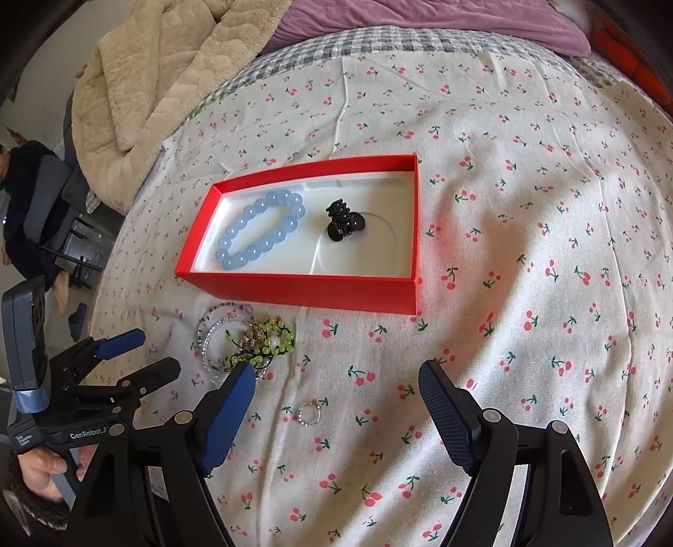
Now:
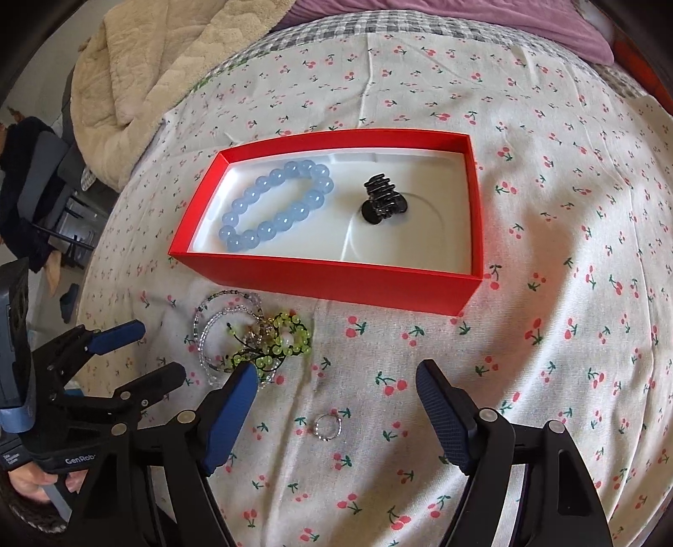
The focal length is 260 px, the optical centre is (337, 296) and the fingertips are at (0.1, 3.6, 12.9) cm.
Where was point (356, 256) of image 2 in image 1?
[322, 269]
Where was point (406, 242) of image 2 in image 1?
[363, 254]
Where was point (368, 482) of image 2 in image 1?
[344, 462]
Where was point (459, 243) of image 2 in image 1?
[406, 252]
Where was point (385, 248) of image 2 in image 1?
[346, 261]
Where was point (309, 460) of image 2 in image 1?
[294, 444]
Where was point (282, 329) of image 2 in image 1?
[270, 333]
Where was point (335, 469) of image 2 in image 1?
[316, 451]
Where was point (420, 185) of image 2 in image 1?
[377, 204]
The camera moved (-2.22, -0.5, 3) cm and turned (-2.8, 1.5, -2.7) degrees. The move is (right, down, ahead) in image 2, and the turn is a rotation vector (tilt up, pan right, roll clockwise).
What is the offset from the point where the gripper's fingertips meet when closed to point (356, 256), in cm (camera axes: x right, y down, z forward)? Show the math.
Match in image 1: (322, 269)
Lens distortion: small
With the camera's turn undone = (322, 269) rotated by (2.8, -1.5, 2.7) degrees = (317, 255)
Parallax in x = 317 - 356 = -39 px
Pixels from centre = 317 - 337 = -20 px
Depth = (focal length * move right - pixels from centre * move ahead) / parallax = (260 * (-2.22) - (-20) * 3) / (-39) = (-577.2 - (-60)) / (-39) = -517.2 / (-39) = 13.3 cm
Right of the camera = (x - centre x) * depth / focal length = (356 - 337) * 13.3 / 260 = 1.0 cm
Down from the camera = (y - centre y) * depth / focal length = (256 - 296) * 13.3 / 260 = -2.0 cm
From the fingertips = (right, down, depth) - fingertips = (1.0, -2.0, 13.3) - (0.1, 3.6, 12.9) = (0.9, -5.6, 0.4) cm
Would closing now pinch that exact spot? no
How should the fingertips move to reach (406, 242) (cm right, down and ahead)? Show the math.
Match in image 1: (363, 254)
Lens distortion: small
With the camera's turn undone = (363, 254) rotated by (2.8, -1.5, 2.7) degrees = (359, 242)
Parallax in x = 359 - 406 = -47 px
Pixels from centre = 359 - 337 = 22 px
Depth = (focal length * move right - pixels from centre * move ahead) / parallax = (260 * (-2.22) - 22 * 3) / (-47) = (-577.2 - 66) / (-47) = -643.2 / (-47) = 13.7 cm
Right of the camera: about 3.7 cm
Down from the camera: about -3.0 cm
From the fingertips = (right, down, depth) - fingertips = (3.7, -3.0, 13.7) - (0.1, 3.6, 12.9) = (3.6, -6.6, 0.8) cm
Would closing now pinch that exact spot? no
